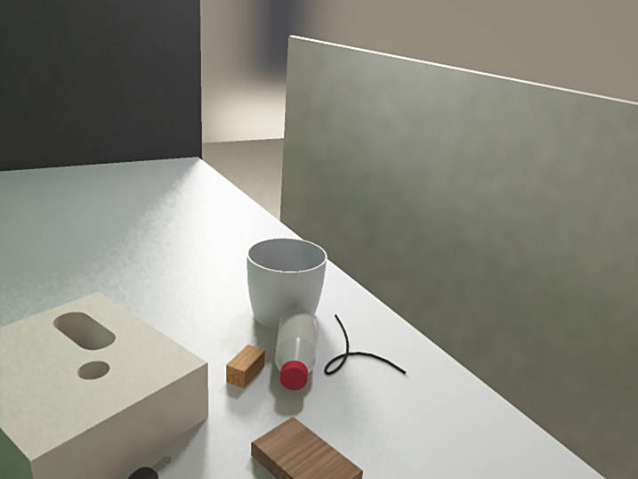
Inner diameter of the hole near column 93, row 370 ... 2.8 cm
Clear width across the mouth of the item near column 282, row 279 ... 10.2 cm
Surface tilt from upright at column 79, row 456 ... 0 degrees
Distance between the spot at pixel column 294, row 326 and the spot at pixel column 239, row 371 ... 8.5 cm
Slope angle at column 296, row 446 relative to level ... 0 degrees
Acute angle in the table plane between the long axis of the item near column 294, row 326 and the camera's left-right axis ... 90 degrees
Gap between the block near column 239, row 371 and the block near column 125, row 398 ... 4.9 cm
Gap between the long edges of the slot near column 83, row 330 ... 3.6 cm
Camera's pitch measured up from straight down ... 66 degrees
